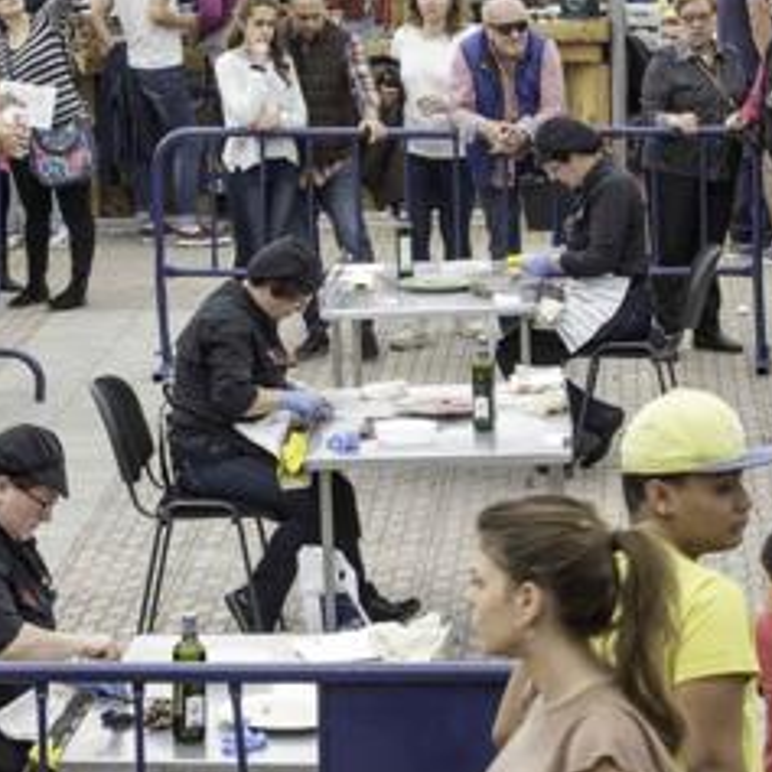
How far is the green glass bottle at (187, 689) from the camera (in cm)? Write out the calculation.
Edge pixels: (189, 615), (188, 745)
Physical size: about 30.5 cm
Size in pixels = sqrt((189 - 188)^2 + (745 - 615)^2) = 130 px
Focal length: about 3430 px
Distance from the camera = focal length * physical size / size in pixels = 3430 * 30.5 / 130 = 804.7 cm
